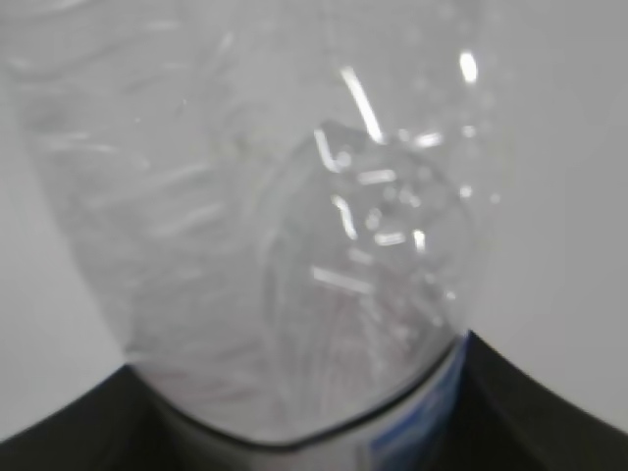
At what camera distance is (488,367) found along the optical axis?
85mm

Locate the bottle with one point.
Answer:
(256,195)

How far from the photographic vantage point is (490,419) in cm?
7.2

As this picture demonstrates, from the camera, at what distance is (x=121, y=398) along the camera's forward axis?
77 millimetres

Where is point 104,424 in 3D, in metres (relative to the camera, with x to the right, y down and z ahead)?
(-0.030, 0.030, 0.070)

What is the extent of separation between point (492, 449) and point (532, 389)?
1.3 cm

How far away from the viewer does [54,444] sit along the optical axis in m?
0.07

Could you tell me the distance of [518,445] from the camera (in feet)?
0.21

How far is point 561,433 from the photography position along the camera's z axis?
0.217 feet

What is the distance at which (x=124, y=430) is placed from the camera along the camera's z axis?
2.70 inches

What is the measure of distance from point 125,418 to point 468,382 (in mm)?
55

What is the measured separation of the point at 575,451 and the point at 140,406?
61 millimetres

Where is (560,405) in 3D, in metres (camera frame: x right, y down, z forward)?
(0.037, 0.028, 0.073)

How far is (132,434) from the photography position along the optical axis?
0.07 metres
